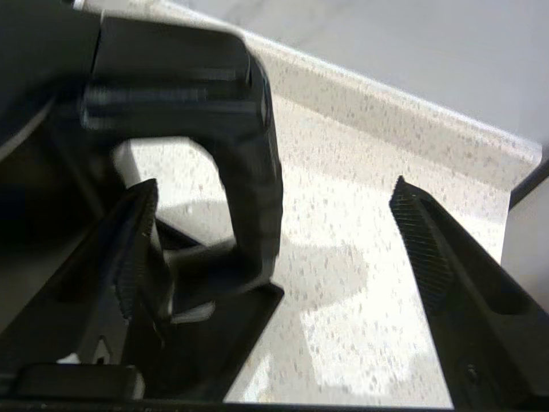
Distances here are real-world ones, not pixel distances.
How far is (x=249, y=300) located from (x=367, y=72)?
24.0 cm

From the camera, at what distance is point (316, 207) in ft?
1.035

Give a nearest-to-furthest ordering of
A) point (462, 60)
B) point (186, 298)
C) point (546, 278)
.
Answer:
point (186, 298), point (462, 60), point (546, 278)

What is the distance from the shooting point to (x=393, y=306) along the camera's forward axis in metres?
0.273

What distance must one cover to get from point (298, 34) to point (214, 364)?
297 mm

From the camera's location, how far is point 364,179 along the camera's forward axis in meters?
0.344

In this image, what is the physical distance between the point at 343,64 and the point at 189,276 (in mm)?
265

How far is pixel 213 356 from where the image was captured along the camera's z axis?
8.64 inches

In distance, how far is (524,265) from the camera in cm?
44.8

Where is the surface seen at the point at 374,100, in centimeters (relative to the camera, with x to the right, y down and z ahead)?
(9.3, -9.8, 35.5)

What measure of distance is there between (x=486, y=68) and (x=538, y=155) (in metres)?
0.089

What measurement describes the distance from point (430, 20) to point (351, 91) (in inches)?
3.36

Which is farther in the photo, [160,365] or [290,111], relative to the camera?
[290,111]

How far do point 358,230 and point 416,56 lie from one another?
6.18 inches

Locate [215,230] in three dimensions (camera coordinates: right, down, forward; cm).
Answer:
(-4.6, 1.9, 28.3)

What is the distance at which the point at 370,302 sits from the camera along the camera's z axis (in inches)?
10.72

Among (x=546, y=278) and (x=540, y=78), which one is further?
(x=546, y=278)

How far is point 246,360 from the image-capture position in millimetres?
225

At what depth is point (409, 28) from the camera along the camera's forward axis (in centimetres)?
31.0

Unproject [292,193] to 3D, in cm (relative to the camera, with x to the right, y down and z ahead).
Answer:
(1.4, -1.0, 32.0)

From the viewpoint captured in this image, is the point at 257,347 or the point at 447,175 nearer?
the point at 257,347

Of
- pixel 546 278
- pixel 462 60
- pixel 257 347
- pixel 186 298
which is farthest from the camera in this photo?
pixel 546 278

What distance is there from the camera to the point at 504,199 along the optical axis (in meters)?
0.354
